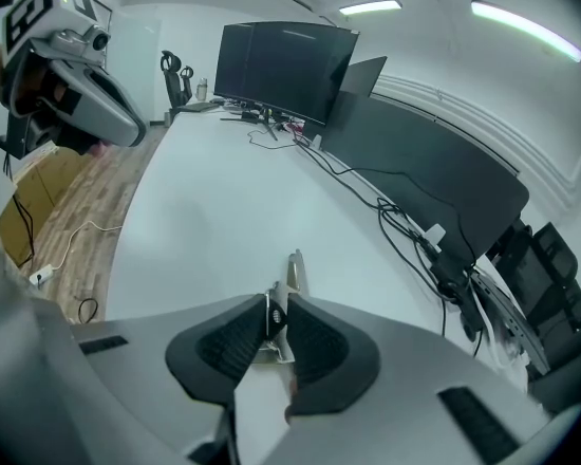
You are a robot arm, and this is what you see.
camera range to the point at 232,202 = 9.5 inches.
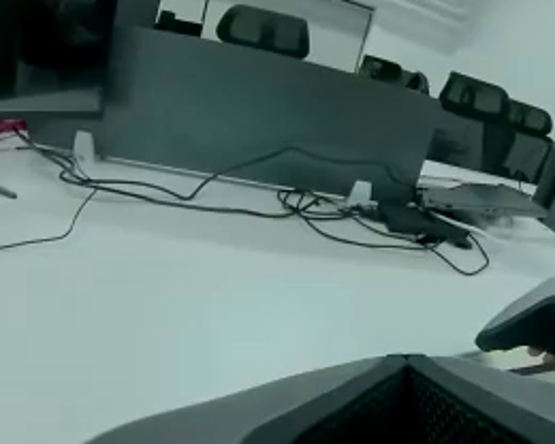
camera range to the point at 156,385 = 10.5 inches.
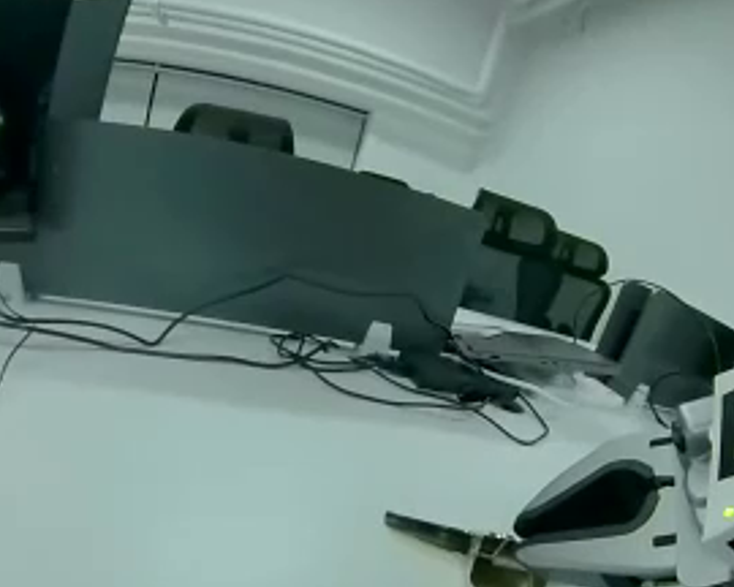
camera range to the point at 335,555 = 9.1 inches.
